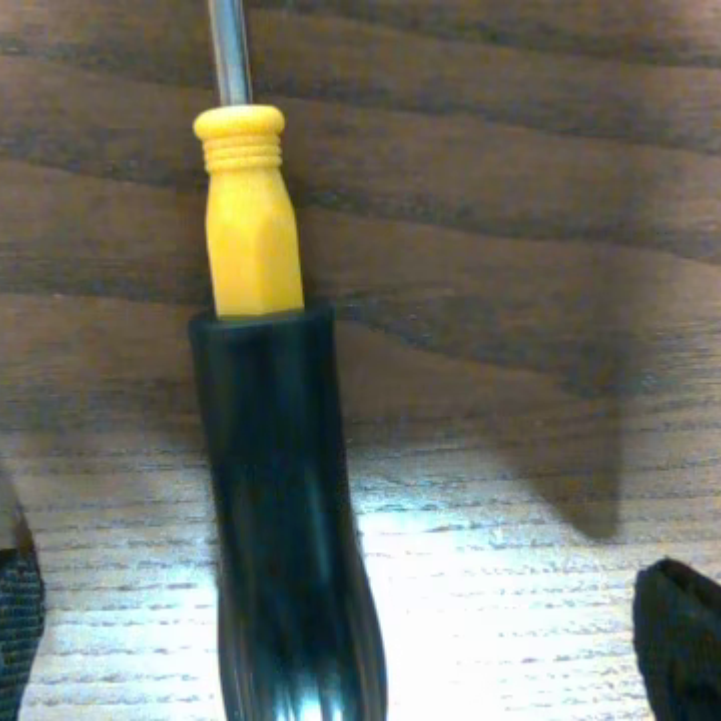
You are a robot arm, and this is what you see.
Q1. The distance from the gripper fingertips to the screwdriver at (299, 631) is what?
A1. The distance separating the screwdriver at (299, 631) from the fingertips is 0.5 in.

